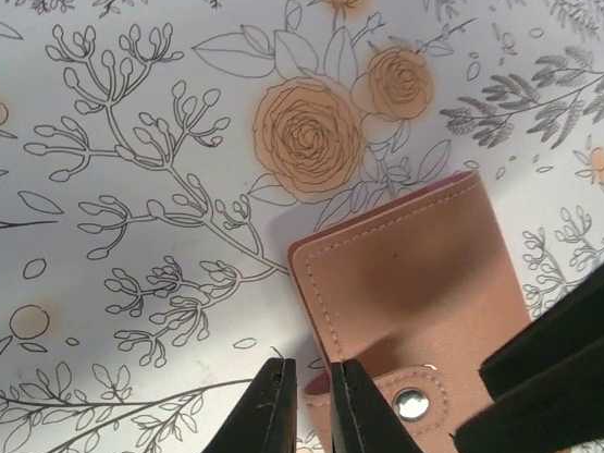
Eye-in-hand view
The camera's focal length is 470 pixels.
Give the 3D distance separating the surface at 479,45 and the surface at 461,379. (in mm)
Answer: 124 millimetres.
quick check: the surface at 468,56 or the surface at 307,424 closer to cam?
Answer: The surface at 307,424.
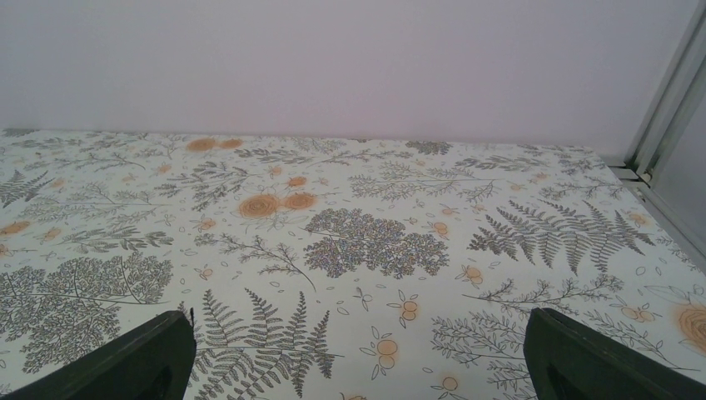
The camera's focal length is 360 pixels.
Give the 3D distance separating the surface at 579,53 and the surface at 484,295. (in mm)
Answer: 312 millimetres.
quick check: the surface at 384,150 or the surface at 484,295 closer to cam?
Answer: The surface at 484,295.
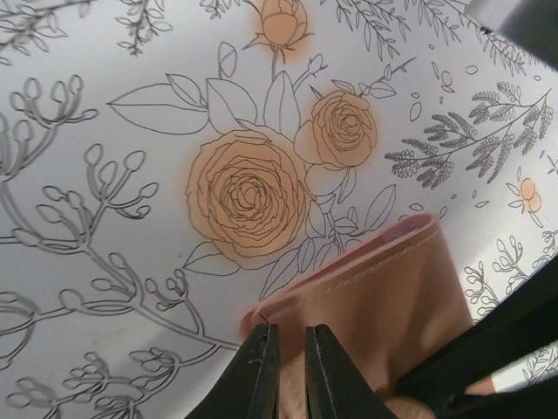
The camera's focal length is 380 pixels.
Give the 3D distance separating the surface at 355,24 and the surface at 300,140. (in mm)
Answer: 49 millimetres.
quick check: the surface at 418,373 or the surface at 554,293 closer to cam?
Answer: The surface at 554,293.
